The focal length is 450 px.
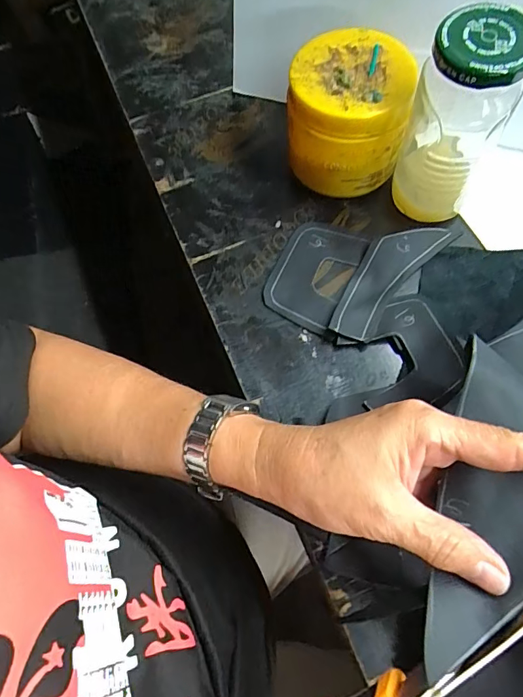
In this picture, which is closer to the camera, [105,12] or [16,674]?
[16,674]

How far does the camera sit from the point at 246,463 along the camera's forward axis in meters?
0.234

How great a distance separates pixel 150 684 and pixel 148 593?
0.039 metres

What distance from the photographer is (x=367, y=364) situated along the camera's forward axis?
328 millimetres

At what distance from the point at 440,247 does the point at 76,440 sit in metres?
0.302

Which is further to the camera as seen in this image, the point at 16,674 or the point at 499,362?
the point at 499,362

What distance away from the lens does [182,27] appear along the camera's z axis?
48.2 cm

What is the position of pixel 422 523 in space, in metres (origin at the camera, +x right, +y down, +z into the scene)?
(0.072, 0.078, 0.198)

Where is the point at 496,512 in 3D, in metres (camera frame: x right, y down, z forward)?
(0.111, 0.077, 0.208)

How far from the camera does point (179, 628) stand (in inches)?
9.32

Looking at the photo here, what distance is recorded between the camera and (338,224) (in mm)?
374

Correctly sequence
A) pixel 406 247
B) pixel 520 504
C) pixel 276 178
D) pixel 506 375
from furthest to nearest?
pixel 276 178
pixel 406 247
pixel 506 375
pixel 520 504

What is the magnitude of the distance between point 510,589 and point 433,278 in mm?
221

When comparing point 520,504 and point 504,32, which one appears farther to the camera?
point 504,32

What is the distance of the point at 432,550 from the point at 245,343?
0.641 feet

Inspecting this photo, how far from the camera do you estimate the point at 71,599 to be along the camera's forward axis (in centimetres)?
19.0

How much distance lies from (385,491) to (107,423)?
169 millimetres

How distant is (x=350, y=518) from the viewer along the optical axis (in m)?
0.203

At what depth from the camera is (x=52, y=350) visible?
30.1 centimetres

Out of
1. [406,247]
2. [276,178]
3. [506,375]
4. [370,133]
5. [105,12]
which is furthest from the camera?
[105,12]

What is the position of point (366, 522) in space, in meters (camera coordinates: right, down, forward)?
(0.047, 0.078, 0.201)

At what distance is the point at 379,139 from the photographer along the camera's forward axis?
0.315 m

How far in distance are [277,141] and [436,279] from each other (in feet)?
0.627
